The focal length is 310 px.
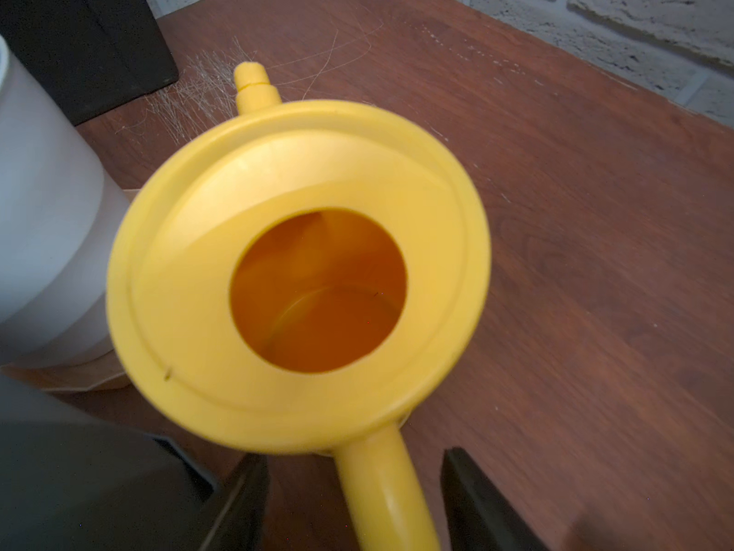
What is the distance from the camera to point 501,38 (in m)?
0.317

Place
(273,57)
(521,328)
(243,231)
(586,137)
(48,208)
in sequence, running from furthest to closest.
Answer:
(273,57) > (586,137) > (521,328) > (48,208) > (243,231)

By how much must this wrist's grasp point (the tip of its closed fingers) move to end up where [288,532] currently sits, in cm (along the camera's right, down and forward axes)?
(-3.4, 5.9, 4.6)

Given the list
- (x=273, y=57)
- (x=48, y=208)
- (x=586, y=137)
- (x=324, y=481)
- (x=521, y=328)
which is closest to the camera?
(x=48, y=208)

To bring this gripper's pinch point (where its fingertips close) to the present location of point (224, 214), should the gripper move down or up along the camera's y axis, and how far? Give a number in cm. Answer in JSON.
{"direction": "up", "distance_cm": 6.9}

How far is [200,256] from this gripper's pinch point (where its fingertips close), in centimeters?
7.2

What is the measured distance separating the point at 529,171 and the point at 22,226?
0.934 feet

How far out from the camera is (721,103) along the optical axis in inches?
11.61

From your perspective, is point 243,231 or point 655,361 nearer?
point 243,231

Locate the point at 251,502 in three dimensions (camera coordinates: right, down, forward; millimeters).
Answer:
(-30, 56, 78)

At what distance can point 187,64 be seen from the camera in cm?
31.8

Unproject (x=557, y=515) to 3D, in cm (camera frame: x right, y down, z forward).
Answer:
(8.9, 10.5, 14.5)

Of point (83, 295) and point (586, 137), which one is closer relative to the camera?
point (83, 295)

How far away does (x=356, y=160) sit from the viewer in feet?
0.299

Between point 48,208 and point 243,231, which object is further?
point 48,208

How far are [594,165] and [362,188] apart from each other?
9.40 inches

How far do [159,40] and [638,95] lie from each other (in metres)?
0.415

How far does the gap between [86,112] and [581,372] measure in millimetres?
437

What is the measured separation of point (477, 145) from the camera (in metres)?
0.254

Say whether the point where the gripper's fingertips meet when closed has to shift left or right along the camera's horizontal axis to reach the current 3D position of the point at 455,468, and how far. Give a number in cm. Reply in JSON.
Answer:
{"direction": "right", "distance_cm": 2.7}

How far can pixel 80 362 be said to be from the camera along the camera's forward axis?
0.151m

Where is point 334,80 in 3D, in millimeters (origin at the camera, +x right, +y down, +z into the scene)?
(-32, -172, 297)

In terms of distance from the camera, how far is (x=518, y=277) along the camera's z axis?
206 mm

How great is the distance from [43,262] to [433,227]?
14.5 centimetres

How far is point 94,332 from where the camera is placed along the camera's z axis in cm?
14.2

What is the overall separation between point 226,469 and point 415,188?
15.5 centimetres

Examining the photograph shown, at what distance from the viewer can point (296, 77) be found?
299 millimetres
